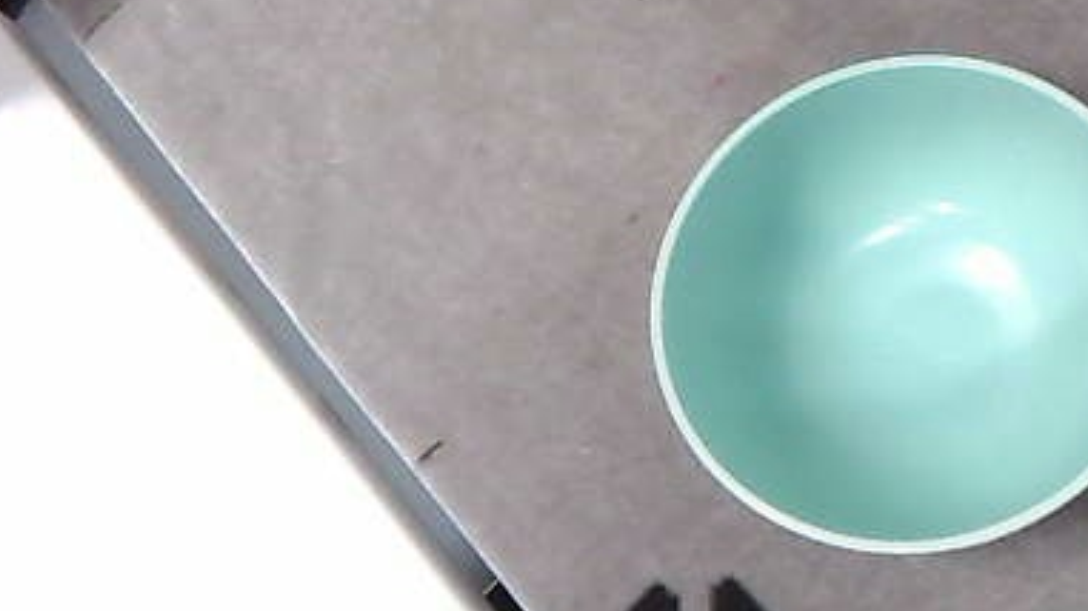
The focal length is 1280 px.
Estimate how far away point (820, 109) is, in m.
0.32
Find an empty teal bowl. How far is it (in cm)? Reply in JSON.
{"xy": [918, 301], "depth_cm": 34.7}
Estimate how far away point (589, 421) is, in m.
0.37
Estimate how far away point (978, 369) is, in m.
0.34
